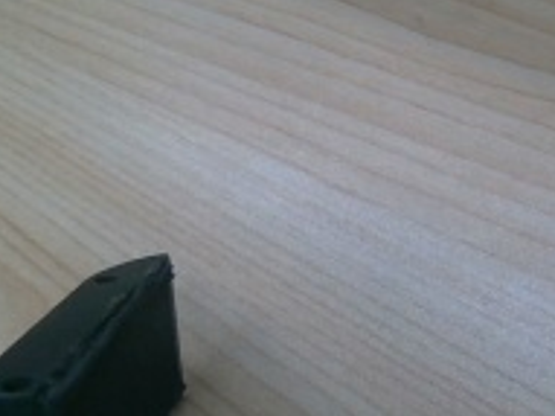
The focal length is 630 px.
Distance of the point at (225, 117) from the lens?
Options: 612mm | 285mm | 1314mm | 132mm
132mm
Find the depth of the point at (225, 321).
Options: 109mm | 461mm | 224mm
109mm
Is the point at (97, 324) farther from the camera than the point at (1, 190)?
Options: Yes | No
No
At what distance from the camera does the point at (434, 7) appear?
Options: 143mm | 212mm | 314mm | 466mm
143mm
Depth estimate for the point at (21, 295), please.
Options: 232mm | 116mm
116mm
